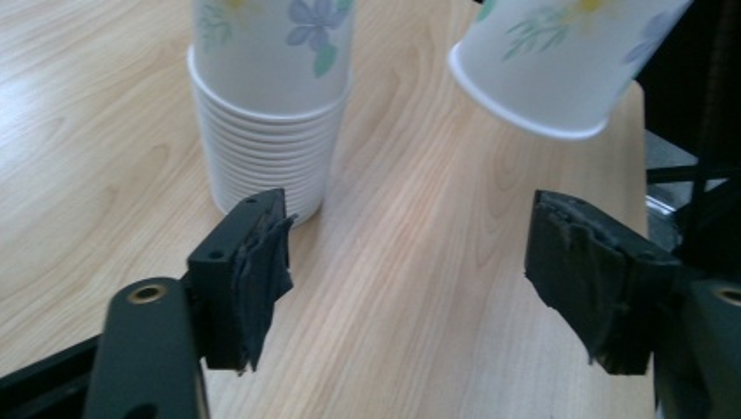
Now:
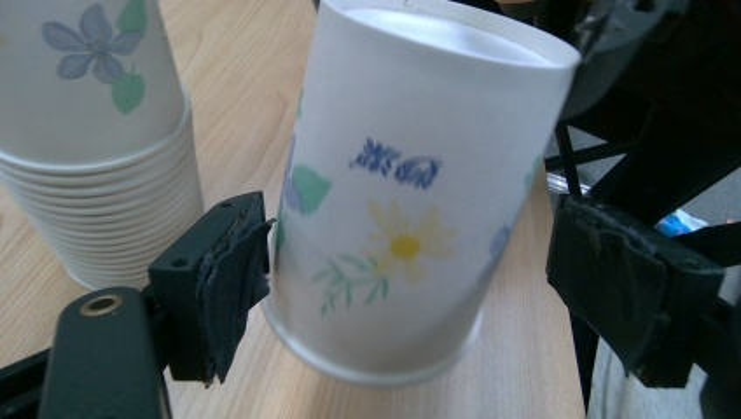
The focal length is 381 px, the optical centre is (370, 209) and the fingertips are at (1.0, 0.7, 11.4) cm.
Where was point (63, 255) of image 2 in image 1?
[223, 186]
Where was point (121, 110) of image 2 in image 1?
[315, 74]
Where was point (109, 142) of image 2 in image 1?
[298, 99]
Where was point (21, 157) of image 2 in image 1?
[228, 101]
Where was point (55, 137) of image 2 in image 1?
[263, 89]
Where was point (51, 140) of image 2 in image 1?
[259, 91]
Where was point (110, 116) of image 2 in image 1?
[306, 78]
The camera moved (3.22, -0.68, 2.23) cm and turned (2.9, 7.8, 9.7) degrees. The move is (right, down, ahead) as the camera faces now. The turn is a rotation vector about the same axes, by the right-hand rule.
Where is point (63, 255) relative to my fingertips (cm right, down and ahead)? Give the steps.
In image 1: (223, 186)
Lens distortion: small
With the camera's turn undone = (223, 186) rotated by (-2.9, -7.8, -9.7) degrees = (160, 236)
Disparity in x = 160 - 63 = 97 px
Pixels from centre = 160 - 370 = -210 px
Depth = (focal length · move right - pixels from centre · move ahead) / disparity = (381 · 3.22 - (-210) · 2.23) / 97 = (1226.82 - (-468.3)) / 97 = 1695.12 / 97 = 17.5 cm
Right of the camera ≈ -14.3 cm
Down from the camera ≈ 2.1 cm
Offset = (right, down, depth) - fingertips = (-14.3, 2.1, 17.5) - (1.0, 0.7, 11.4) = (-15.3, 1.4, 6.1) cm
Would closing now pinch that exact spot? no
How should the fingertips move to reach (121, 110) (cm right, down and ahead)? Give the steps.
In image 1: (315, 74)
Lens distortion: small
With the camera's turn undone = (315, 74) rotated by (-2.9, -7.8, -9.7) degrees = (241, 107)
Disparity in x = 241 - 121 = 120 px
Pixels from centre = 241 - 370 = -129 px
Depth = (focal length · move right - pixels from centre · move ahead) / disparity = (381 · 3.22 - (-129) · 2.23) / 120 = (1226.82 - (-287.67)) / 120 = 1514.49 / 120 = 12.6 cm
Right of the camera = (x - centre x) · depth / focal length = (121 - 370) · 12.6 / 381 = -8.2 cm
Down from the camera = (y - centre y) · depth / focal length = (110 - 209) · 12.6 / 381 = -3.3 cm
Offset = (right, down, depth) - fingertips = (-8.2, -3.3, 12.6) - (1.0, 0.7, 11.4) = (-9.2, -4.0, 1.2) cm
Would closing now pinch that exact spot? no
